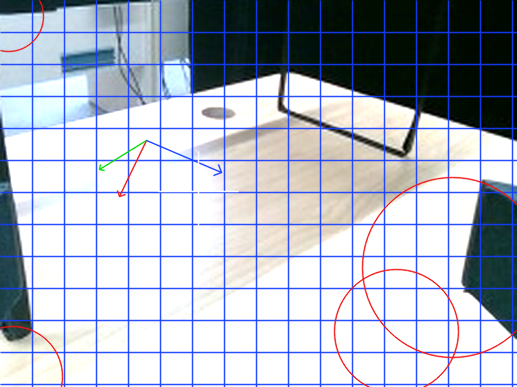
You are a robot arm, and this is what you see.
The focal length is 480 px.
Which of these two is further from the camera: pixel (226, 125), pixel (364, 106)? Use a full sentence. Ranking pixel (226, 125) and pixel (364, 106) by depth, the farther comes out as pixel (364, 106).
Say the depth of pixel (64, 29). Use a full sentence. The camera sees pixel (64, 29) at a depth of 1602 mm.
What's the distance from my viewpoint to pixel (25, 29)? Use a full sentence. Relative to the camera, pixel (25, 29) sits at a depth of 1501 mm.
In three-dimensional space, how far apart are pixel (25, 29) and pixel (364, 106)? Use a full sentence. Pixel (25, 29) and pixel (364, 106) sit about 1254 mm from each other.
